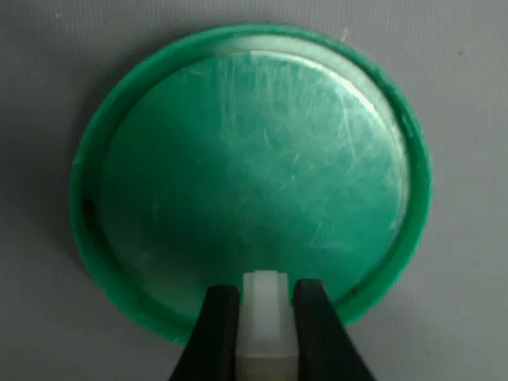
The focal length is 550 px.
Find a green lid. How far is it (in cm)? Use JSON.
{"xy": [248, 175], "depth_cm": 13.7}
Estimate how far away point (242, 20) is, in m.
0.124
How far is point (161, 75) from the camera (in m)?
0.125
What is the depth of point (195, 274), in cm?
14.6
